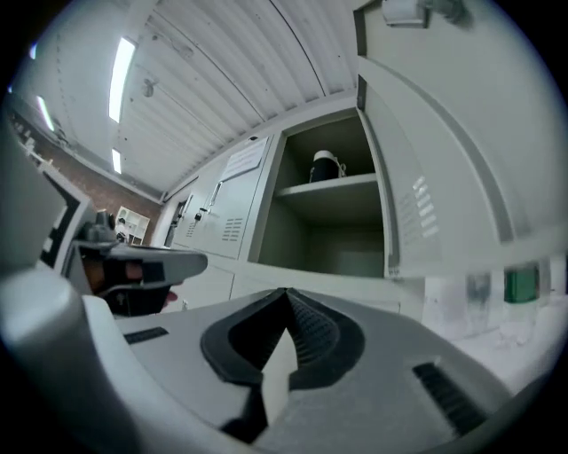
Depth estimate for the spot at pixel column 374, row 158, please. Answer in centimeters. 20.3 centimeters
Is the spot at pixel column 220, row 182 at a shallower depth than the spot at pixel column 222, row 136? Yes
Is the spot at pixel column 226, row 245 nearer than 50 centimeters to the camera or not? Yes
